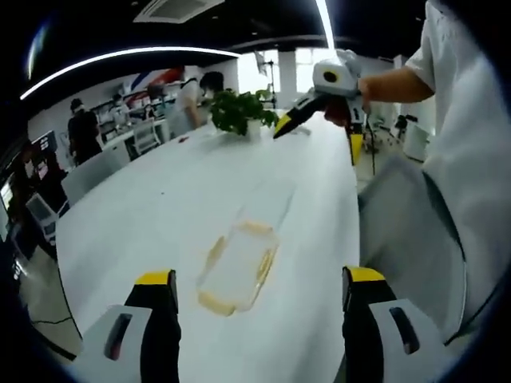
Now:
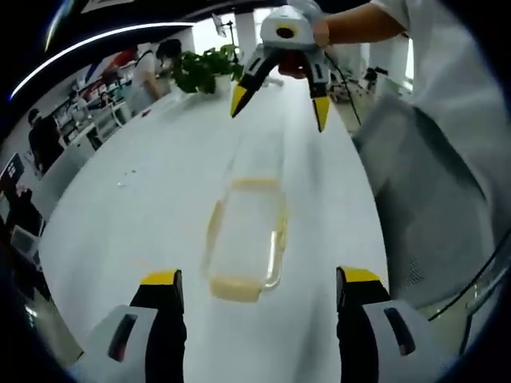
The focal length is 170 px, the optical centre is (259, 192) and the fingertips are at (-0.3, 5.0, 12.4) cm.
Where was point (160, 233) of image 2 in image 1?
[171, 247]
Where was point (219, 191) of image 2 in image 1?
[227, 228]
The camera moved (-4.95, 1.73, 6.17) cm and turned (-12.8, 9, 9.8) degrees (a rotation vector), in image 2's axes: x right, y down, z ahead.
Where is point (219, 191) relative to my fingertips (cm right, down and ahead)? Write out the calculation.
Same point in image 1: (227, 228)
Lens distortion: small
Corrected for the turn = (227, 228) rotated by (12.8, -9, -9.8) degrees = (203, 198)
Shift in x = 203 - 219 = -16 px
Pixels from centre = 203 - 259 = -56 px
Depth = (focal length * move right - pixels from centre * move ahead) / shift = (170 * (-4.95) - (-56) * 6.17) / (-16) = (-841.5 - (-345.52)) / (-16) = -495.98 / (-16) = 31.0 cm
Right of the camera = (x - centre x) * depth / focal length = (219 - 259) * 31.0 / 170 = -7.3 cm
Down from the camera = (y - centre y) * depth / focal length = (191 - 192) * 31.0 / 170 = -0.2 cm
Offset = (right, down, depth) - fingertips = (-7.3, -0.2, 31.0) - (-0.3, 5.0, 12.4) = (-7.0, -5.2, 18.6) cm
Between the fingers? no
